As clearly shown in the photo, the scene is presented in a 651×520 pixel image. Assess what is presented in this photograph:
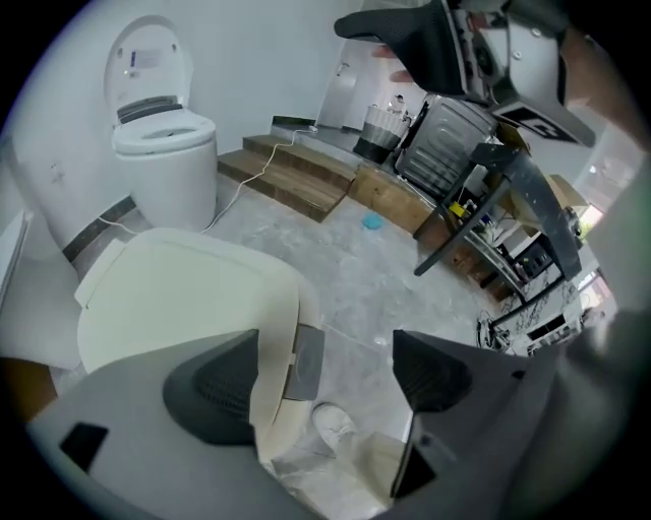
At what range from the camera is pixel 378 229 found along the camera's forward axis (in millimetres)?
1050

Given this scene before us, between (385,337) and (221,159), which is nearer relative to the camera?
(385,337)

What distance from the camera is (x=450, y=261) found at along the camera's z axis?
3.763ft

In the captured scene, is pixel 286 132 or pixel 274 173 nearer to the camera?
pixel 274 173

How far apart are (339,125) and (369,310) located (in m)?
3.21

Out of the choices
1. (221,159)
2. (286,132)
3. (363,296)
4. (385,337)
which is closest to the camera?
(385,337)

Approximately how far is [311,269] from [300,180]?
64.8cm

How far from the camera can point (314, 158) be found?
3.355 feet

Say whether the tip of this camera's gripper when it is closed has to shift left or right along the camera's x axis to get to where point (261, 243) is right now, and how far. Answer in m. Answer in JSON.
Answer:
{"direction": "left", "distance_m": 0.311}

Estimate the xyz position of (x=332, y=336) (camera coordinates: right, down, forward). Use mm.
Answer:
(15, 275, 512)

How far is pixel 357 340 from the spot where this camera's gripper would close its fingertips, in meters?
0.50

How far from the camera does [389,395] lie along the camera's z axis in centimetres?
41.9

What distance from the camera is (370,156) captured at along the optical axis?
111.7 centimetres

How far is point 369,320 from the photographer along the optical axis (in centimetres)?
59.4

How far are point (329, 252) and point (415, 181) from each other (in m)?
1.00

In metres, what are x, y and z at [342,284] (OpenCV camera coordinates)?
(0.063, 0.112, 0.666)

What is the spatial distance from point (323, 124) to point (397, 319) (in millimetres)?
2686

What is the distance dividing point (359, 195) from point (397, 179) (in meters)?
0.32

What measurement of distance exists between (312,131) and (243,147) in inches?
29.07

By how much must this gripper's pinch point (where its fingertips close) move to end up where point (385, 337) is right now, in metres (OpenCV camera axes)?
(0.223, 0.265, 0.454)

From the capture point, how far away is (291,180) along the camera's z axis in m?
0.91

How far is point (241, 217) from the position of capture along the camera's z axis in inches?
28.52

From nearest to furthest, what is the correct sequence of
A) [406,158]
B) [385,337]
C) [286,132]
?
[385,337] < [406,158] < [286,132]

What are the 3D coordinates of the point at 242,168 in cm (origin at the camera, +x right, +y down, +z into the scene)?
(-56.9, -61.2, 85.9)

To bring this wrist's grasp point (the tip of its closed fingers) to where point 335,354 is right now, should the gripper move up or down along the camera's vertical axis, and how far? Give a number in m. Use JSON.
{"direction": "down", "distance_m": 0.273}

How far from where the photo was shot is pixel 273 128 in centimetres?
116.4

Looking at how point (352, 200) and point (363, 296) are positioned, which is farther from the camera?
point (352, 200)
